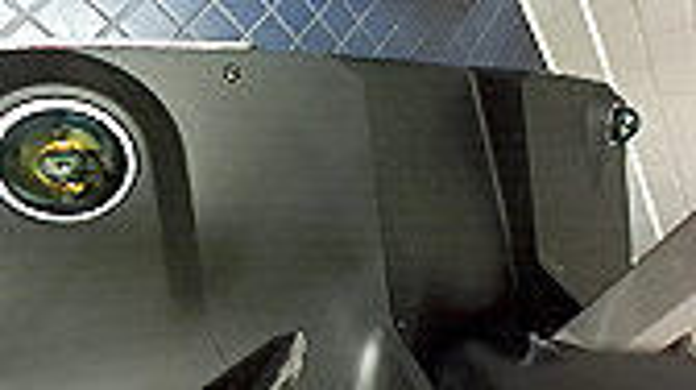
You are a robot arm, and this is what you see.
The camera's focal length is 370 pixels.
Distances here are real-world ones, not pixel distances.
Measure how far point (159, 147) and point (631, 43) are from each other. -> 92.1 cm
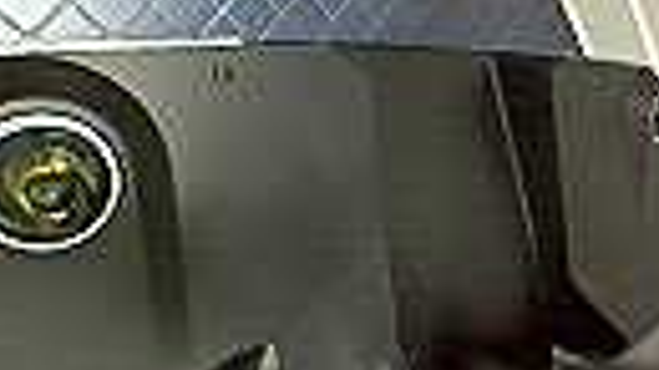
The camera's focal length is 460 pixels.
Measure how far point (306, 342) and point (656, 63) are from each other. -> 92.4 cm
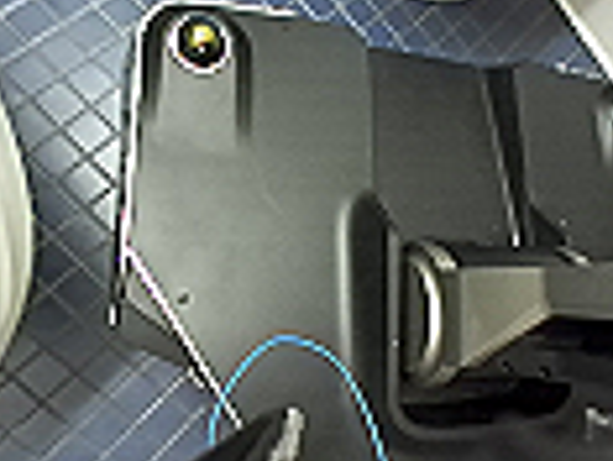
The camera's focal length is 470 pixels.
Measure how far point (65, 206) and point (201, 91) are from each other. -> 34.7 cm
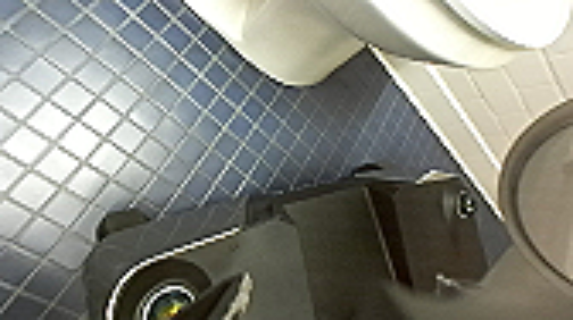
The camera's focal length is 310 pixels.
Measure how far point (465, 120) and point (274, 93) are from each other. -> 61.4 cm
